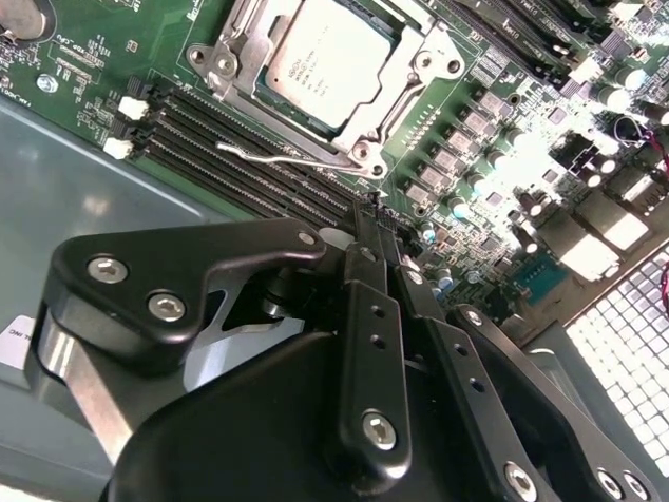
> Give the depth of pixel (x=27, y=285) relative to the camera. Reply in plain English.
Its depth is about 12.9 centimeters.
> Say the depth of pixel (x=570, y=188). Reply in plain English.
20.7 centimeters from the camera.
> Along the viewing direction, how far away is pixel (x=636, y=181)? Reply in plain English.
Close to 18.9 centimeters.
> State how much farther from the camera pixel (x=490, y=199) is than pixel (x=362, y=20). Reply in plain English.
Close to 4.6 centimeters.
> Which is closer to where the photo was taken from, pixel (x=652, y=375) or pixel (x=535, y=345)? Reply in plain English.
Going with pixel (x=652, y=375).
